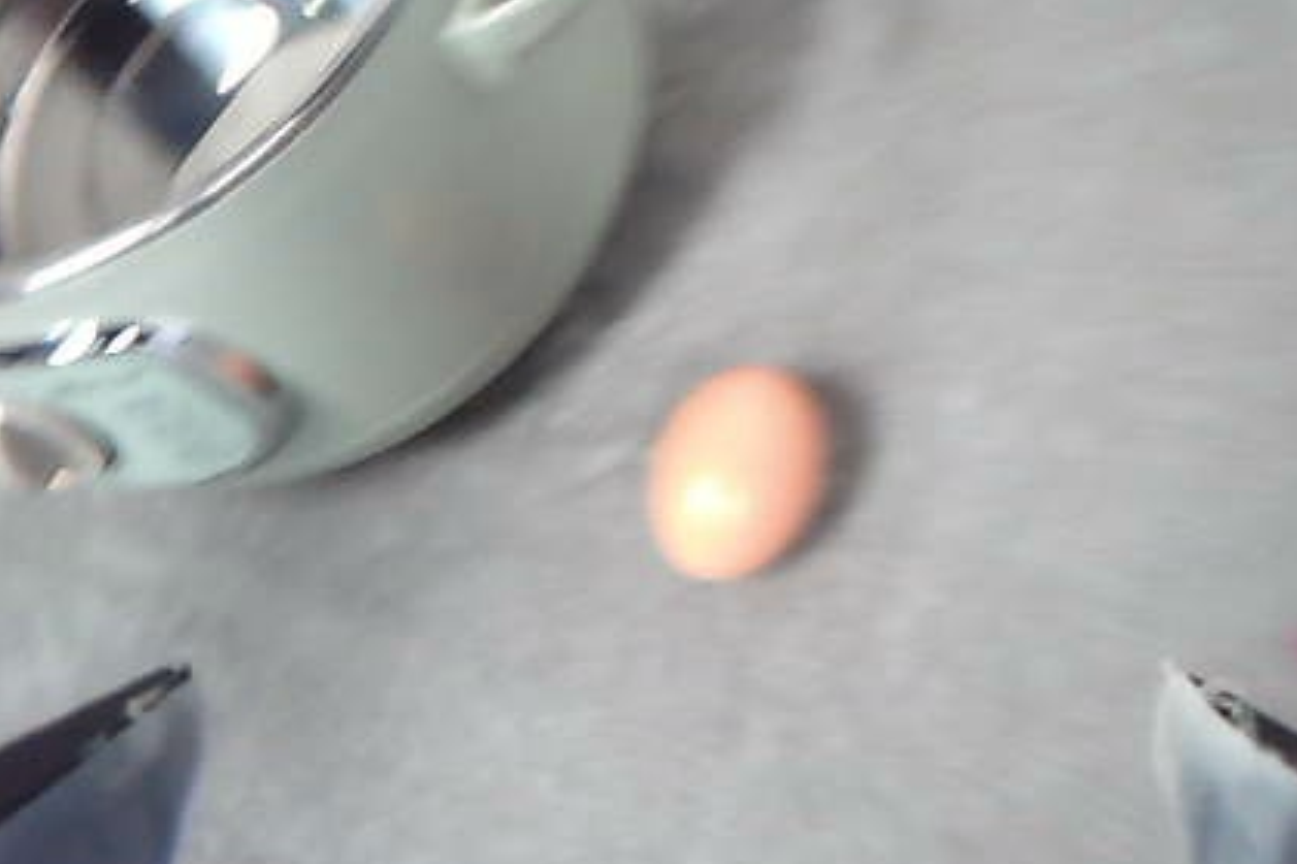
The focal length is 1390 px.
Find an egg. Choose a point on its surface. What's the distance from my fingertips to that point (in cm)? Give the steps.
Where the fingertips would meet: pixel (710, 704), depth ≈ 13.4 cm
Egg: pixel (738, 472), depth ≈ 35.1 cm
Forward = object depth - fingertip depth = 35.1 - 13.4 = 21.7 cm
Right of the fingertips ≈ 0.7 cm
Down from the fingertips ≈ -1.7 cm
Straight-line distance = √(forward² + right² + down²) = √(21.7² + 0.7² + (-1.7)²) = 21.8 cm
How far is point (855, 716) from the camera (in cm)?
35.3
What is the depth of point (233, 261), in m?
0.32
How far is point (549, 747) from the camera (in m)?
0.38
